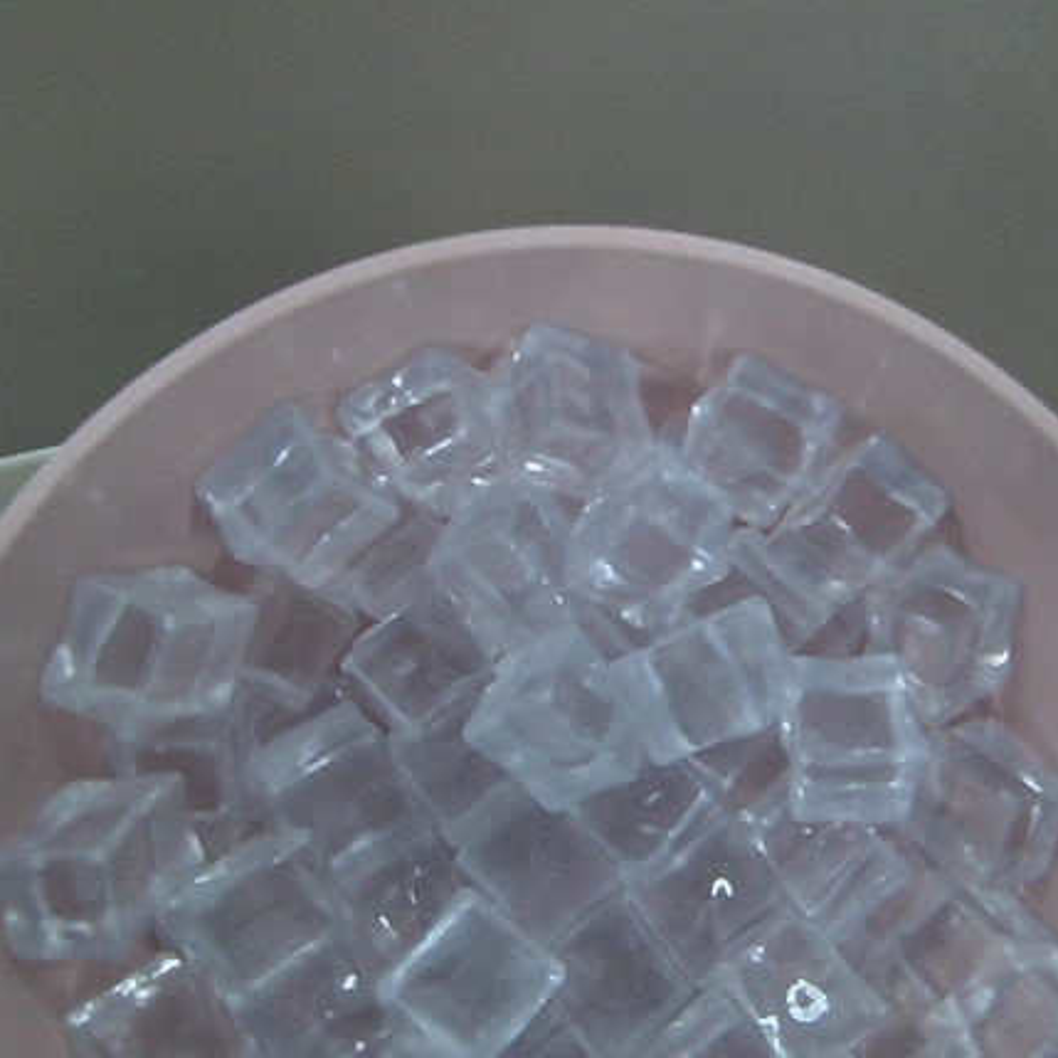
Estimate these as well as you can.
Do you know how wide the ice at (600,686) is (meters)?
0.026 meters

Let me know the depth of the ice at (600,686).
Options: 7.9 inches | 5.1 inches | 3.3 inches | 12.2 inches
7.9 inches

